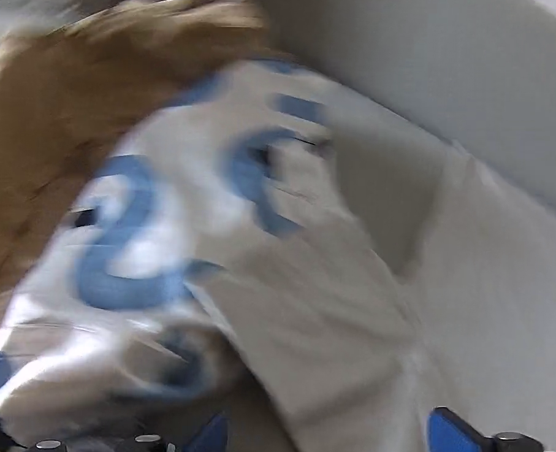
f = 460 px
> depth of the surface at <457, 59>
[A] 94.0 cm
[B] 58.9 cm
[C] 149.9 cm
B
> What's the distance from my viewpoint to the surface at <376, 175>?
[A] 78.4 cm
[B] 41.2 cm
B
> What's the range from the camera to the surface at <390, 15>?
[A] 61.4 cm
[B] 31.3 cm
A
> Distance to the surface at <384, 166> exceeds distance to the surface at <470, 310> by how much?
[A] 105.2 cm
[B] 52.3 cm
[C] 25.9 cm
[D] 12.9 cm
D
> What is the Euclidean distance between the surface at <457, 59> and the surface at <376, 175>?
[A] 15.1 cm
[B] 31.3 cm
B
